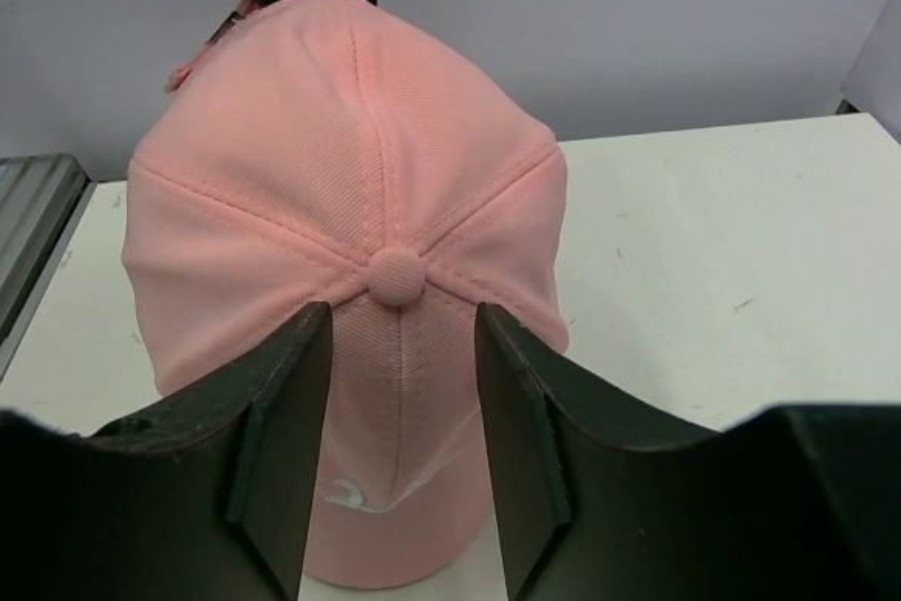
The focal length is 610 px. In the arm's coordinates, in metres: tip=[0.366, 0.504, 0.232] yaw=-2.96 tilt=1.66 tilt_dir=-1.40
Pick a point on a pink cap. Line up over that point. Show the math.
Pink cap: pixel (333, 159)
Going straight down, the gripper lands at: (393, 319)
Offset right in the picture ≈ -0.014 m
Offset up in the picture ≈ 0.032 m
Picture right, in the arm's axes = (cos(yaw), sin(yaw)) = (cos(-2.96), sin(-2.96)) = (-0.984, -0.181)
Picture up, in the arm's axes = (-sin(yaw), cos(yaw)) = (0.181, -0.984)
Move = offset right × picture right + offset up × picture up = -0.014 × (-0.984, -0.181) + 0.032 × (0.181, -0.984) = (0.020, -0.029) m
New position = tip + move = (0.366, 0.504) + (0.020, -0.029) = (0.386, 0.475) m
Distance to move = √(0.020² + (-0.029)²) = 0.035 m
Lined up to begin with (within 0.02 m)? 0.035 ≥ 0.02, so no
